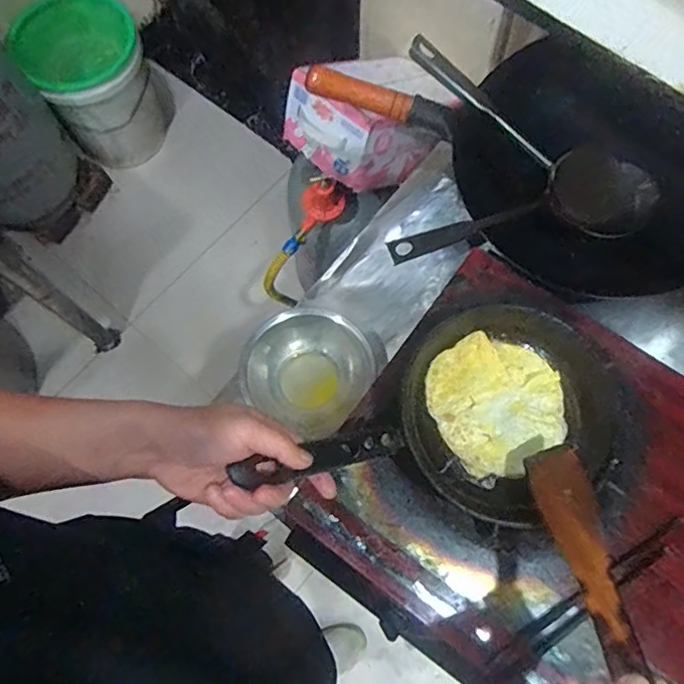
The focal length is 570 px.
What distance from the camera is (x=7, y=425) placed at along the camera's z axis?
0.398 meters

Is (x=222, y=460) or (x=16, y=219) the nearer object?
(x=222, y=460)

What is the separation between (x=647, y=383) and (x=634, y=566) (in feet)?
0.626

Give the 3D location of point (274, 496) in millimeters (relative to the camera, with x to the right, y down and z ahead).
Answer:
(-52, 119, 439)

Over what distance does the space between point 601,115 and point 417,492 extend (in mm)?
511

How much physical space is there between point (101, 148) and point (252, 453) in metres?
1.465

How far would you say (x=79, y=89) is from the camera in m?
1.378

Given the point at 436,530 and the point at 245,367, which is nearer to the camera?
the point at 436,530

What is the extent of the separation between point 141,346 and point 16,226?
440 mm

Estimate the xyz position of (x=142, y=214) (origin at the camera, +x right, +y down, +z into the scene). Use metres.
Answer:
(-0.612, -0.390, 1.741)

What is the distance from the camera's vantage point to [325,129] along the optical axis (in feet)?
2.933

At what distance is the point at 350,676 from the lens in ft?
4.263

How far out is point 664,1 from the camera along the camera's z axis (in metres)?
0.479

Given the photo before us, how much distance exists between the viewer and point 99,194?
1.620 meters

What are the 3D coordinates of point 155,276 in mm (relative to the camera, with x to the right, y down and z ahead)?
(-528, -187, 1610)

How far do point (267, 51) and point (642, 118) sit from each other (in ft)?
4.141

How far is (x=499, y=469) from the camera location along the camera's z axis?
1.790ft

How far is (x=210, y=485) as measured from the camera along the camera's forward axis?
1.433 ft

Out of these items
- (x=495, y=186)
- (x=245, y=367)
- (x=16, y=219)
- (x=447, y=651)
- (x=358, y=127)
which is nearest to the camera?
(x=447, y=651)

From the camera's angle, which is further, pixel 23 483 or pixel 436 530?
pixel 436 530

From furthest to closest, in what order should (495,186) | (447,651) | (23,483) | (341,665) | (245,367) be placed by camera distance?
(341,665) > (495,186) > (245,367) > (447,651) > (23,483)

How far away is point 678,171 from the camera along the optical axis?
0.694 meters

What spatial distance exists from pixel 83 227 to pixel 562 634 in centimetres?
160.1
